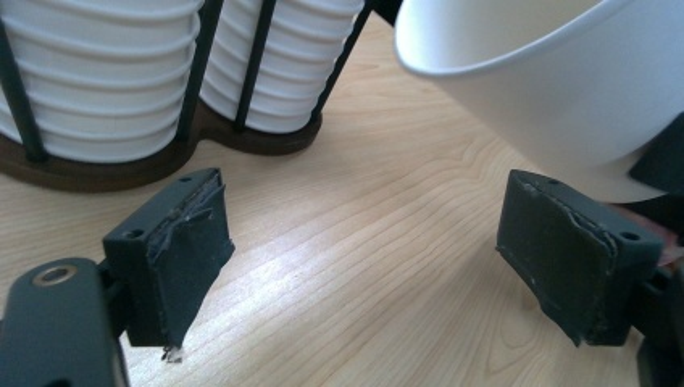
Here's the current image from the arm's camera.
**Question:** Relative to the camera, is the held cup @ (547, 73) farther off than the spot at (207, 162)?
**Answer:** No.

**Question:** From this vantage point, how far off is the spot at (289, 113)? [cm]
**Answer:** 22.9

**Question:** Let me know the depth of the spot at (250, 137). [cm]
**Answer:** 22.7

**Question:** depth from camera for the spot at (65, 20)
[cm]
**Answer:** 11.9

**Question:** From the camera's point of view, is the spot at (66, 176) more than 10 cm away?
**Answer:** Yes.

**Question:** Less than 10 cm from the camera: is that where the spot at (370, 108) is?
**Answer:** No.

